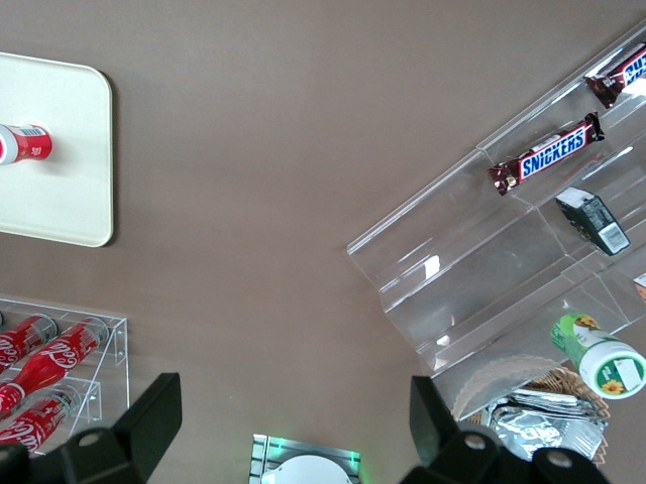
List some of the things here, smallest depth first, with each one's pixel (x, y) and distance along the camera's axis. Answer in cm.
chocolate bar: [507, 175]; 49.9 cm
clear plastic bin: [452, 217]; 57.2 cm
clear plastic bin: [514, 348]; 59.1 cm
clear plastic bin: [512, 265]; 59.2 cm
clear plastic display rack: [476, 279]; 60.0 cm

